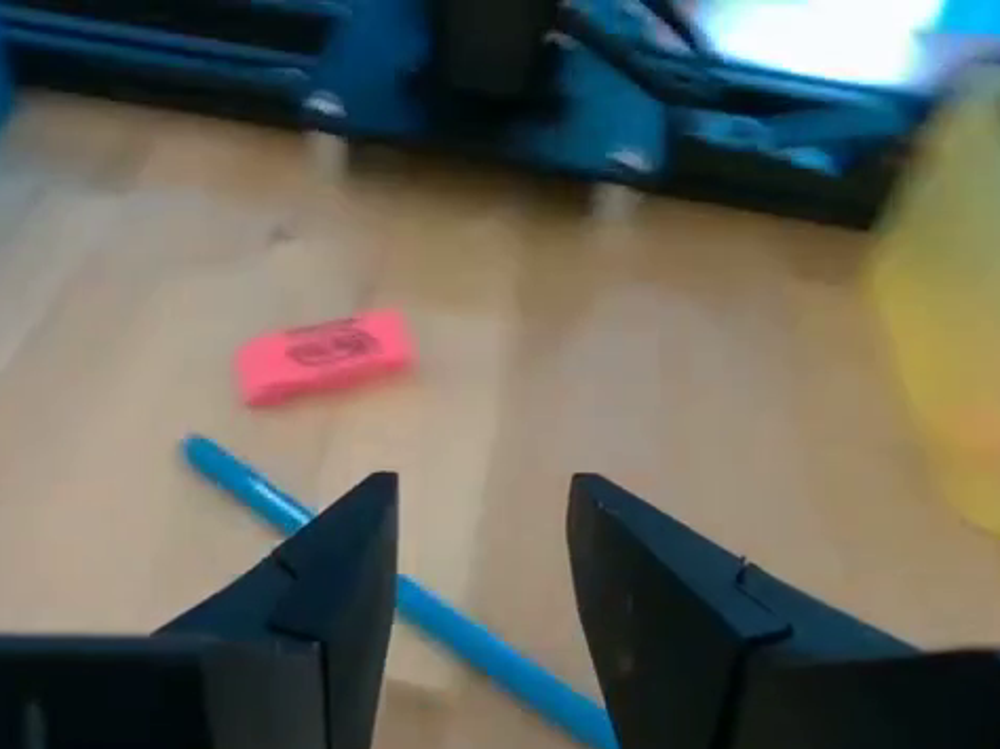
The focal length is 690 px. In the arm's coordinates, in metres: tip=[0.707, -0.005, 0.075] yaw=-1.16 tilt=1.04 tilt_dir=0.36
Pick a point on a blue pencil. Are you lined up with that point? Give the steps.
Blue pencil: at (562, 705)
Spot straight below the gripper: (449, 638)
Offset right in the image ≈ 0.025 m
Offset up in the image ≈ -0.014 m
Image right, in the arm's axes = (cos(yaw), sin(yaw)) = (cos(-1.16), sin(-1.16)) = (0.399, -0.917)
Image up, in the arm's axes = (-sin(yaw), cos(yaw)) = (0.917, 0.399)
Move = offset right × image right + offset up × image up = 0.025 × (0.399, -0.917) + (-0.014) × (0.917, 0.399) = (-0.003, -0.029) m
New position = tip + move = (0.707, -0.005) + (-0.003, -0.029) = (0.704, -0.034) m
Distance to move = √((-0.003)² + (-0.029)²) = 0.029 m
Lined up (within 0.02 m)? 0.029 ≥ 0.02, so no
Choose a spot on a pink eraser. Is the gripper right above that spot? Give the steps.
Pink eraser: at (304, 359)
Spot straight below the gripper: (449, 638)
Offset right in the image ≈ -0.041 m
Offset up in the image ≈ 0.077 m
Image right, in the arm's axes = (cos(yaw), sin(yaw)) = (cos(-1.16), sin(-1.16)) = (0.399, -0.917)
Image up, in the arm's axes = (-sin(yaw), cos(yaw)) = (0.917, 0.399)
Move = offset right × image right + offset up × image up = -0.041 × (0.399, -0.917) + 0.077 × (0.917, 0.399) = (0.054, 0.068) m
New position = tip + move = (0.707, -0.005) + (0.054, 0.068) = (0.761, 0.063) m
Distance to move = √(0.054² + 0.068²) = 0.087 m
Lined up (within 0.02 m)? 0.087 ≥ 0.02, so no
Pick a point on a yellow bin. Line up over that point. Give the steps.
Yellow bin: at (984, 254)
Spot straight below the gripper: (449, 638)
Offset right in the image ≈ 0.139 m
Offset up in the image ≈ 0.086 m
Image right, in the arm's axes = (cos(yaw), sin(yaw)) = (cos(-1.16), sin(-1.16)) = (0.399, -0.917)
Image up, in the arm's axes = (-sin(yaw), cos(yaw)) = (0.917, 0.399)
Move = offset right × image right + offset up × image up = 0.139 × (0.399, -0.917) + 0.086 × (0.917, 0.399) = (0.134, -0.093) m
New position = tip + move = (0.707, -0.005) + (0.134, -0.093) = (0.841, -0.098) m
Distance to move = √(0.134² + (-0.093)²) = 0.163 m
Lined up already (within 0.02 m)? 0.163 ≥ 0.02, so no
